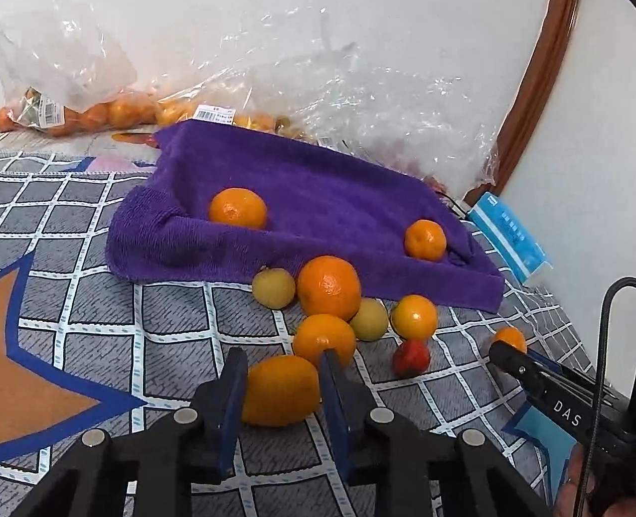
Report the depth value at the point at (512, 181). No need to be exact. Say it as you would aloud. Six hundred thirty-eight millimetres
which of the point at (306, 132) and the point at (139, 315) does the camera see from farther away The point at (306, 132)
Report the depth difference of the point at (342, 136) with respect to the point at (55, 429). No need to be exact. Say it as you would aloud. Three hundred seventeen millimetres
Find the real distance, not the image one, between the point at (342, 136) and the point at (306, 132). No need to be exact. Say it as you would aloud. Forty-eight millimetres
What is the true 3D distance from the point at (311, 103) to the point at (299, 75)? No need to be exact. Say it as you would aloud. Forty-six millimetres
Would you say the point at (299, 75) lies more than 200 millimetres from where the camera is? Yes
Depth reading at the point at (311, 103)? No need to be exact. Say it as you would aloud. Three hundred ninety-four millimetres
